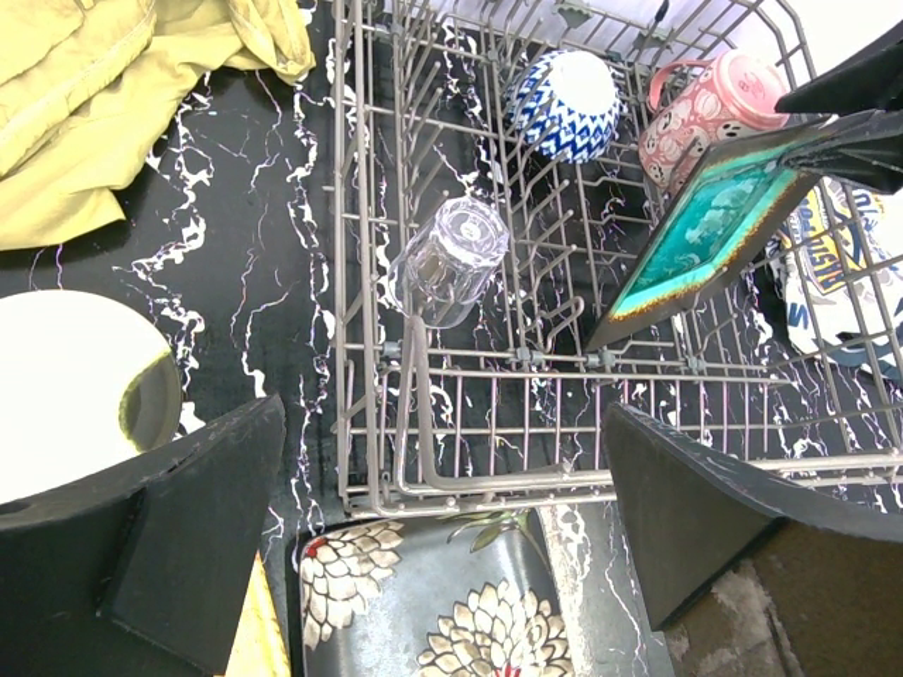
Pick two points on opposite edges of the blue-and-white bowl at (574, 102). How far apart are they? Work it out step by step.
True size ≈ 9.9 cm
Edges: (530, 69), (607, 142)
Size in pixels = sqrt((607 - 530)^2 + (142 - 69)^2) = 106 px
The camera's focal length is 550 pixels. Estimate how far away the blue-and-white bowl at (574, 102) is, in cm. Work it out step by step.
Depth = focal length * true size / size in pixels = 550 * 9.9 / 106 = 51.4 cm
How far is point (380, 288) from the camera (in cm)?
47.4
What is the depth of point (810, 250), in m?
0.657
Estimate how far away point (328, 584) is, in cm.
37.6
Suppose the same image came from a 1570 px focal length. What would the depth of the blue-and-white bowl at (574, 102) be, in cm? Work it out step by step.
Depth = focal length * true size / size in pixels = 1570 * 9.9 / 106 = 146.6 cm
